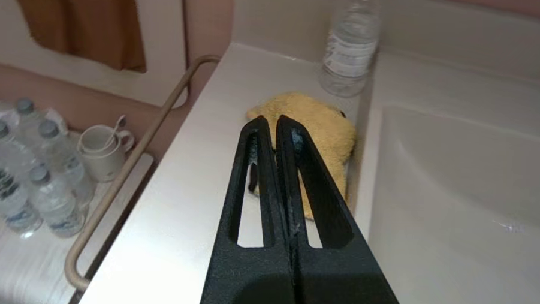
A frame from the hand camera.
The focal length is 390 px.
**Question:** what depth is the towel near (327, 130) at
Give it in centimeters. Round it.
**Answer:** 45 centimeters.

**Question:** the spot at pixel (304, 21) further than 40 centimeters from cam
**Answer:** Yep.

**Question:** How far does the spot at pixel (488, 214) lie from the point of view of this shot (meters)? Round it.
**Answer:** 0.51 meters.

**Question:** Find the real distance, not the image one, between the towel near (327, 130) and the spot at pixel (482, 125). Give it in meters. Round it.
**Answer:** 0.19 meters.

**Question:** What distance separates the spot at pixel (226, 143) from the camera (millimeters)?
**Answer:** 488 millimeters.

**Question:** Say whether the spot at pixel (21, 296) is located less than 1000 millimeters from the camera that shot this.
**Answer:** Yep.

